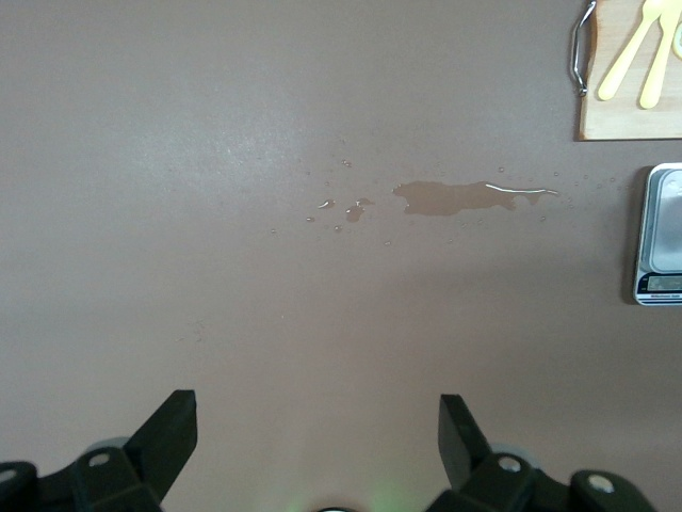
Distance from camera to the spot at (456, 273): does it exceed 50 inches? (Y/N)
N
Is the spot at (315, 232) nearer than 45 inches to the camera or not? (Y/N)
Y
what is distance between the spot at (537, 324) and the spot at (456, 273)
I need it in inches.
I'd say 6.0 inches.
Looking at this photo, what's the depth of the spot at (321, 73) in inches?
22.3 inches, roughly.
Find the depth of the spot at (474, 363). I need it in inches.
25.5 inches or so.
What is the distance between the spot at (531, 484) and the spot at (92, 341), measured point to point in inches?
About 28.4 inches, straight-line.
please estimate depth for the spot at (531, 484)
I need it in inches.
It's about 3.9 inches away.
